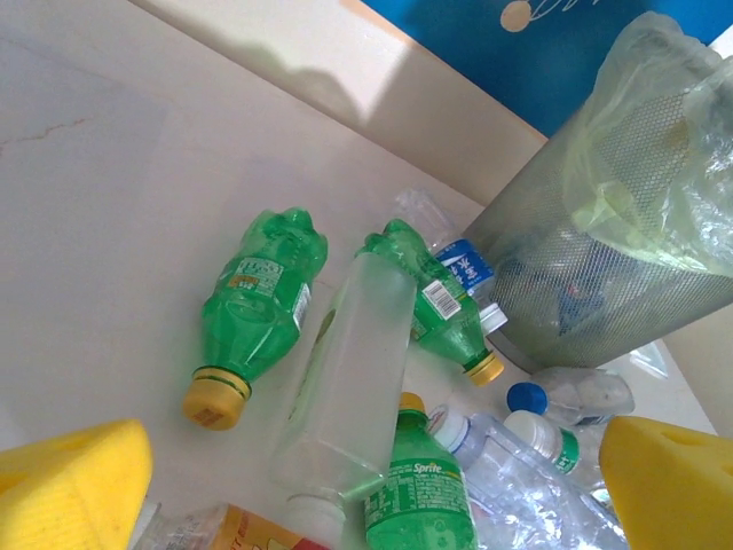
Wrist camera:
**Question:** From the camera's viewpoint, on which side of the yellow cap at x=218, y=395 is the Sprite bottle at x=447, y=321 not located: right or left?
**Answer:** left

**Question:** Is the sign of range_to(the blue cap at x=525, y=395) minus range_to(the yellow cap at x=218, y=395) positive or negative?
**Answer:** positive

**Question:** If the two vertical halves of the frame changed places, would the green bottle at x=255, y=308 be found to the left of the centre line?
**Answer:** no

**Question:** Rotating the image by a half turn, which half holds the yellow cap at x=218, y=395, right or left?
**Answer:** right

**Question:** The green bottle at x=255, y=308 should sit in the middle of the final image. Trimming is not allowed, only adding canvas: which side, left or right?
**Answer:** left

